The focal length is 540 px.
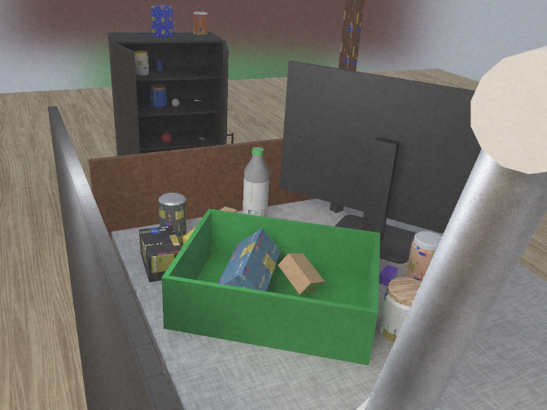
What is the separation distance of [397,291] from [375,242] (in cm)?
16.4

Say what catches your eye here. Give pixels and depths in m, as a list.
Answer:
- jar (422, 254): 1.211 m
- bottle (255, 185): 1.416 m
- can (173, 213): 1.290 m
- box (158, 250): 1.194 m

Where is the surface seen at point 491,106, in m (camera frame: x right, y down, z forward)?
(0.175, -0.080, 0.437)

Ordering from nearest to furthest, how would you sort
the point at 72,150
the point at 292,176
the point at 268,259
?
the point at 72,150 < the point at 268,259 < the point at 292,176

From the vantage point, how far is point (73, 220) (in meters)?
0.977

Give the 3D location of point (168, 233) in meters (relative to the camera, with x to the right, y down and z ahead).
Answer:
(-0.248, 0.068, 1.262)

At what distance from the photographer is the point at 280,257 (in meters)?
1.277

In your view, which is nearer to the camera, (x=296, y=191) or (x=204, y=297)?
(x=204, y=297)

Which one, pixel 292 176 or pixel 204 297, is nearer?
pixel 204 297

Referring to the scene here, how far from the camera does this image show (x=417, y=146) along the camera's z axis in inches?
50.29

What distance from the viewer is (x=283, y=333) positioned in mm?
1005

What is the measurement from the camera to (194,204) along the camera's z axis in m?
1.719

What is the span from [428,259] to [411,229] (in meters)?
0.287

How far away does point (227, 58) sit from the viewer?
99.00 inches

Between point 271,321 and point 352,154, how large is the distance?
21.36 inches

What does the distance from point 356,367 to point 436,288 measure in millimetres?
498

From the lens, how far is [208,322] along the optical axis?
1028mm

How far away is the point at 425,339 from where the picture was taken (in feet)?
1.870
